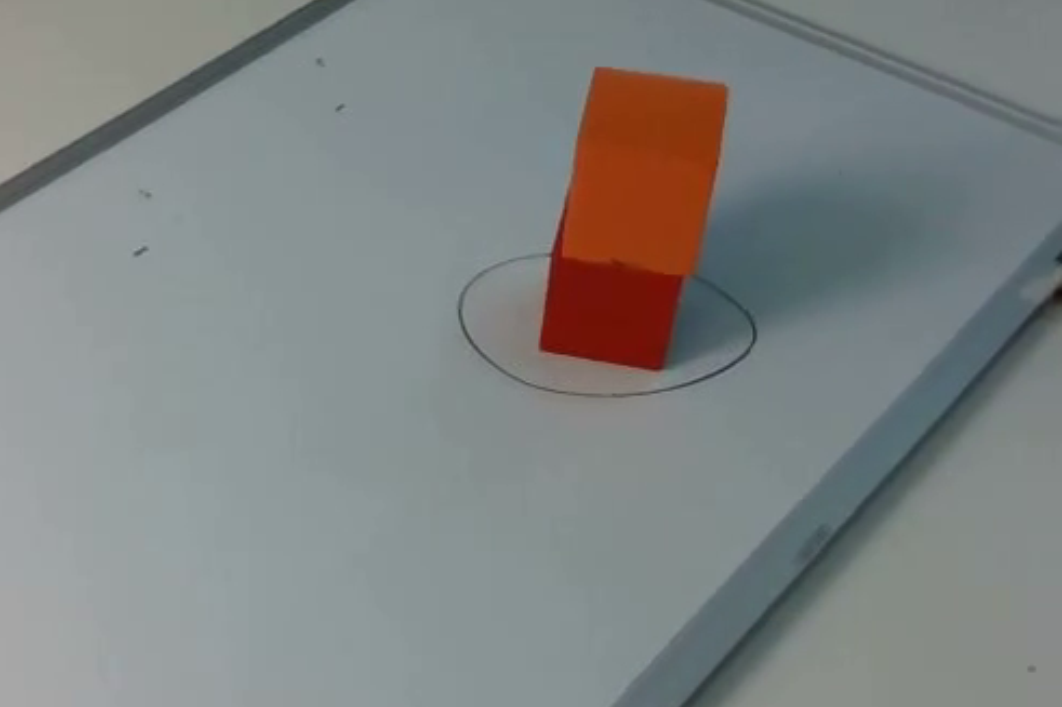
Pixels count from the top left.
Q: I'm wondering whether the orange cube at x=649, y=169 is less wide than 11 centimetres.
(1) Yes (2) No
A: 1
